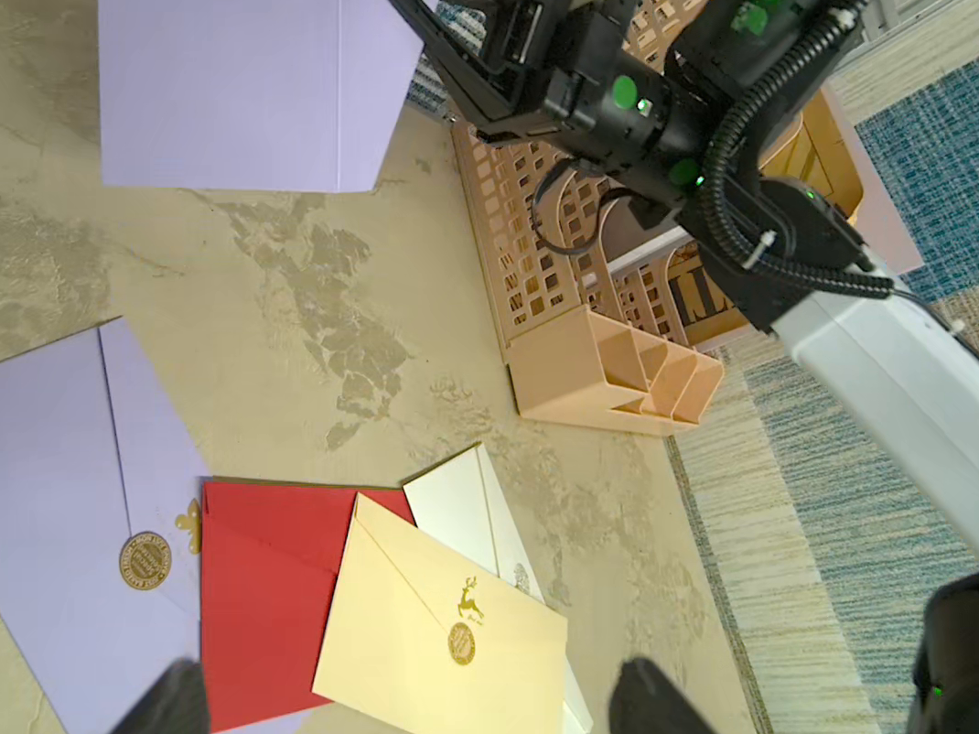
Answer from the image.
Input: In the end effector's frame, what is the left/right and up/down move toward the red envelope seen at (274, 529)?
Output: Aligning the claw with the red envelope seen at (274, 529) in the gripper's own frame takes 8.1 cm left and 15.5 cm down.
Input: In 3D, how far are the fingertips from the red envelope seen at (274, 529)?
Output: 26.5 cm, roughly.
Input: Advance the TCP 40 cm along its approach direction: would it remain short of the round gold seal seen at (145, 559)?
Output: No
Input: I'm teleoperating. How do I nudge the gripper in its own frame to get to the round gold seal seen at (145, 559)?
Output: It's 12.9 cm left, 13.1 cm down and 15.4 cm forward in the gripper's frame.
